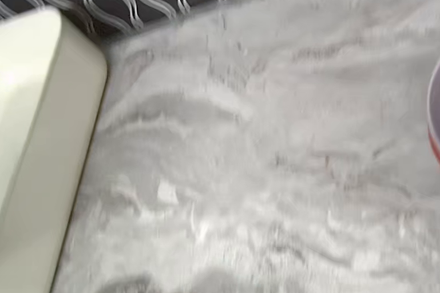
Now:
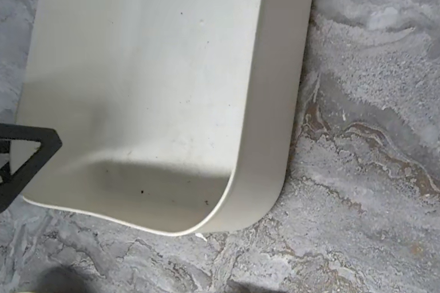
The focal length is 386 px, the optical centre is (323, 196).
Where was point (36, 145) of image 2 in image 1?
moved
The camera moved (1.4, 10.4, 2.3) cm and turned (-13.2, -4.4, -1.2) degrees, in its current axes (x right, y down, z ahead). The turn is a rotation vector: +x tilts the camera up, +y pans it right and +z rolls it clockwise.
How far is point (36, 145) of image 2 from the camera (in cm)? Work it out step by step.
In image 1: it moved, so can't triangulate
Estimated depth ≈ 32.7 cm
